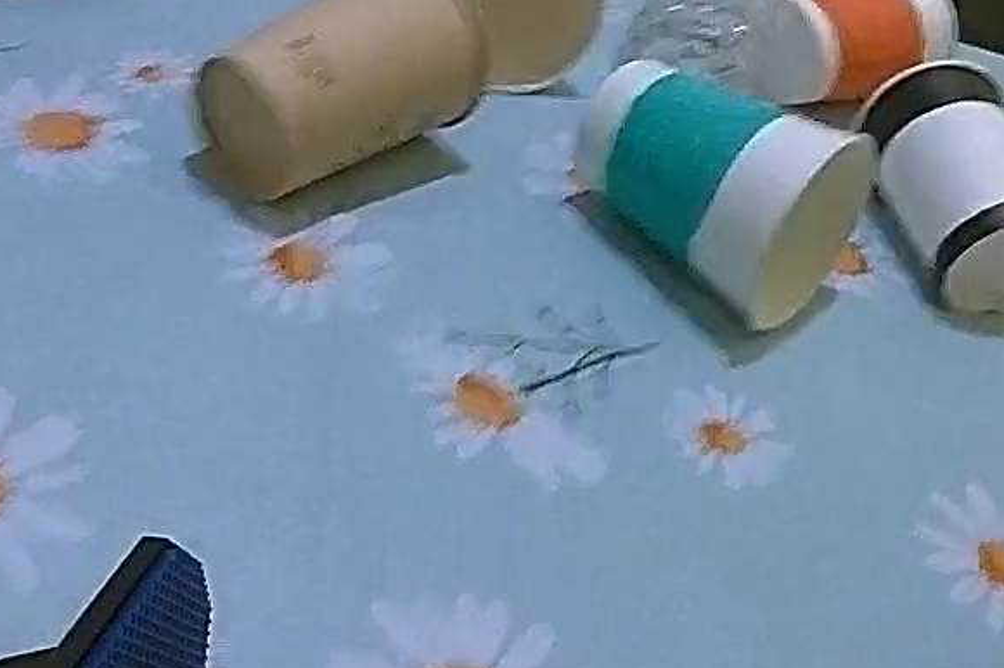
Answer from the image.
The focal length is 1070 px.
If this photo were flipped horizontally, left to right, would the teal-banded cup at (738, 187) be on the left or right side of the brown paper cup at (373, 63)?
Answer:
left
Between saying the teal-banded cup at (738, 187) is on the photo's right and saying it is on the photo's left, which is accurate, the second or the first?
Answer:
the first
